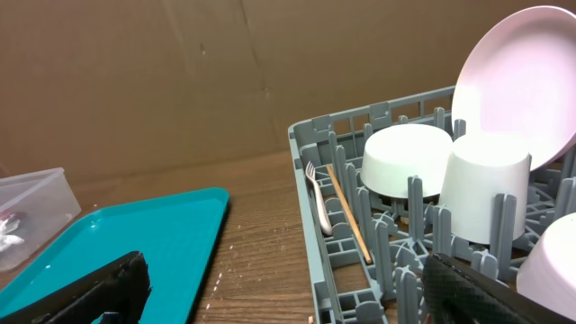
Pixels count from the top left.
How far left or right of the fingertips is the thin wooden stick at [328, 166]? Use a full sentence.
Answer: The left/right gap between the gripper fingers and the thin wooden stick at [328, 166] measures 2.8 inches right.
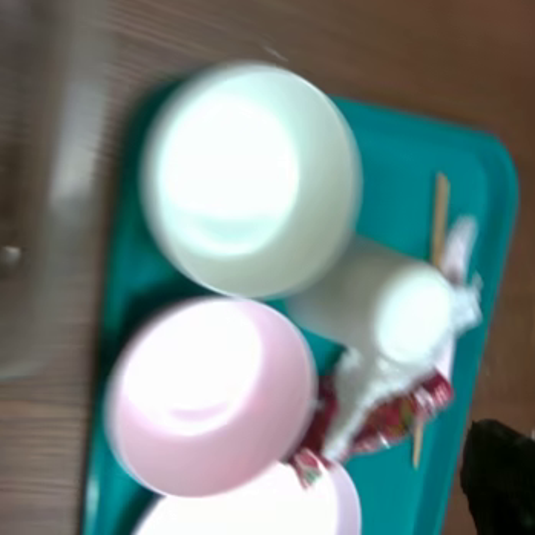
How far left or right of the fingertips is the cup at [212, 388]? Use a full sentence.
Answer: The left/right gap between the gripper fingers and the cup at [212, 388] measures 0.4 inches left.
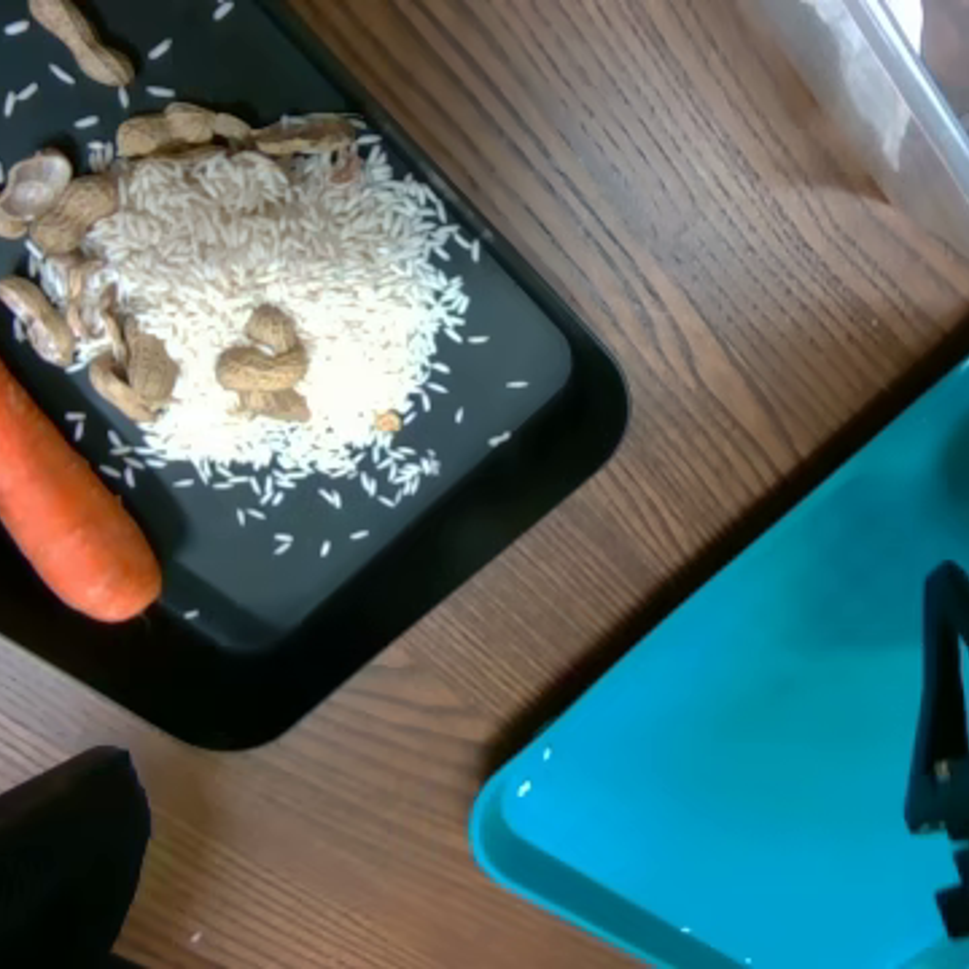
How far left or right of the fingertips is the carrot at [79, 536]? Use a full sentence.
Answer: The left/right gap between the gripper fingers and the carrot at [79, 536] measures 5.7 inches left.
